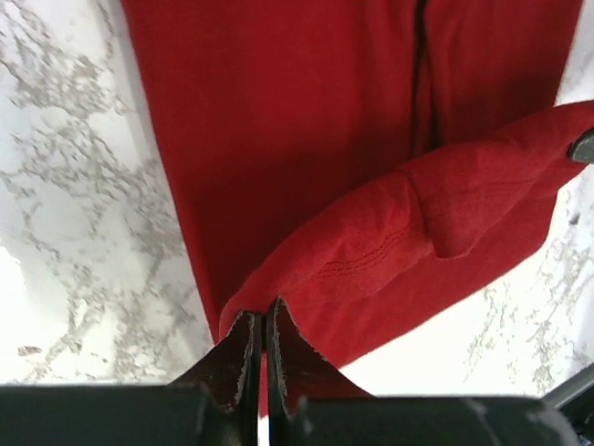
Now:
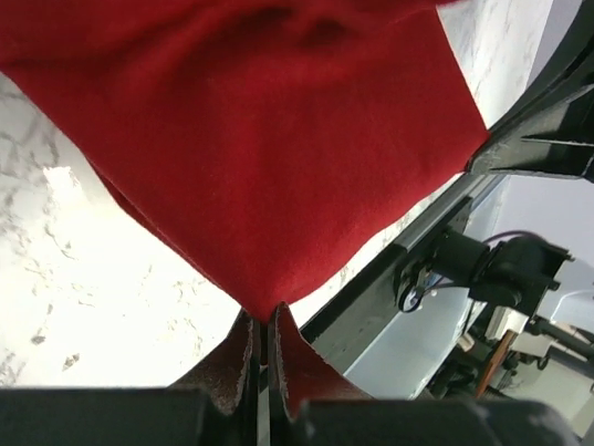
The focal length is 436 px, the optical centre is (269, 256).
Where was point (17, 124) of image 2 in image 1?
hidden
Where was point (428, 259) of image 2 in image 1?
[578, 424]
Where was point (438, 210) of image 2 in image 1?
[593, 373]
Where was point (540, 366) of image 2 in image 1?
out of view
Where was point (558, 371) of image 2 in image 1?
out of view
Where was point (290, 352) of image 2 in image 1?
on the gripper
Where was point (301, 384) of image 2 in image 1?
on the gripper
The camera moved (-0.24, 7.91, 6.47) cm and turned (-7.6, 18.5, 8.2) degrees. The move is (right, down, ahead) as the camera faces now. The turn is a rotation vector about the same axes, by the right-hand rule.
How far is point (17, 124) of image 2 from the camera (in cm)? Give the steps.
Match in image 1: hidden, so can't triangulate
Estimated depth: about 15.6 cm
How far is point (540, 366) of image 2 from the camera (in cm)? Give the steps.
Match in image 1: out of view, so can't triangulate
Estimated depth: about 416.3 cm
